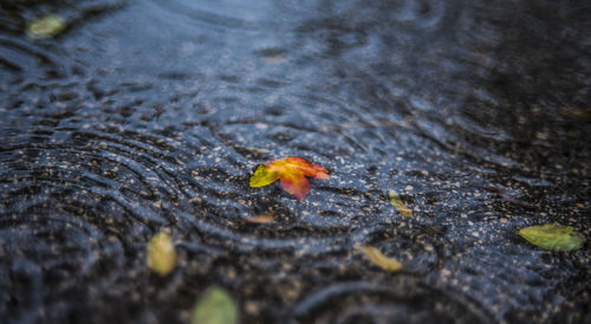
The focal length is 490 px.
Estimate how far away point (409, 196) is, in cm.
44.3
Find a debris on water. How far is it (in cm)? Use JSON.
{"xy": [288, 175], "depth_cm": 45.4}
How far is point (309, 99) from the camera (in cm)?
58.2
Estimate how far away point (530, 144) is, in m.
0.530
